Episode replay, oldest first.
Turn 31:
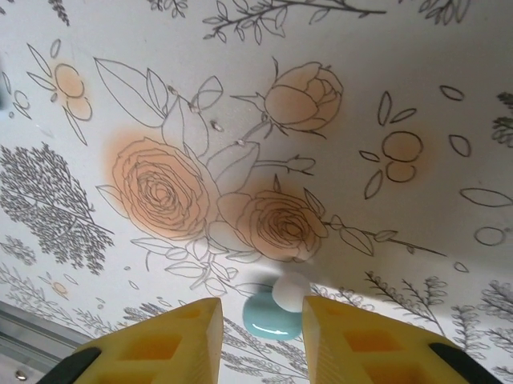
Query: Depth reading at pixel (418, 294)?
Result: approx. 9.2 centimetres
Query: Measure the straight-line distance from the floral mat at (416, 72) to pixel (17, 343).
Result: approx. 28.5 centimetres
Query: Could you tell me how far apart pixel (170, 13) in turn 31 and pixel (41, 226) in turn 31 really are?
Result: approx. 11.5 centimetres
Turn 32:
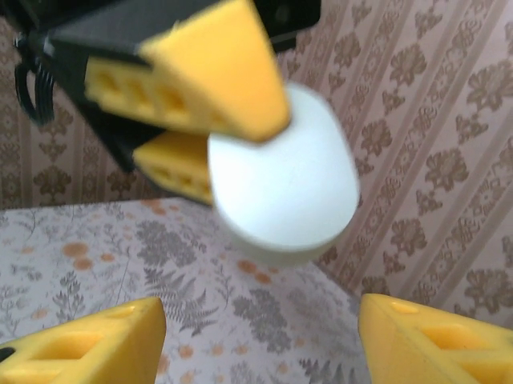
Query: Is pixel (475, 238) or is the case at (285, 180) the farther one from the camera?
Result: pixel (475, 238)
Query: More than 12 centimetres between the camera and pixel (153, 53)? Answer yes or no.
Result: no
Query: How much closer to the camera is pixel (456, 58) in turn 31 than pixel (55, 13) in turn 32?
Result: 3.5 centimetres
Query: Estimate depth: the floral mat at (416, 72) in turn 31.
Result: approx. 6.6 centimetres
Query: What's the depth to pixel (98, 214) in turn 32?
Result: approx. 63.4 centimetres
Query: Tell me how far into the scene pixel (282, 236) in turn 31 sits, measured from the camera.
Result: approx. 9.8 centimetres
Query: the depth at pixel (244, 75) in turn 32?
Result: approx. 8.2 centimetres
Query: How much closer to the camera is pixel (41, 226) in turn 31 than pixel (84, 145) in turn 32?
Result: 52.9 centimetres
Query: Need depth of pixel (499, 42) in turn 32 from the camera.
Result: approx. 45.1 centimetres
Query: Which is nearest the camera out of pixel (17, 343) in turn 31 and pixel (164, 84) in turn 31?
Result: pixel (164, 84) in turn 31
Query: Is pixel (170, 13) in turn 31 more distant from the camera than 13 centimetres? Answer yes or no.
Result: no
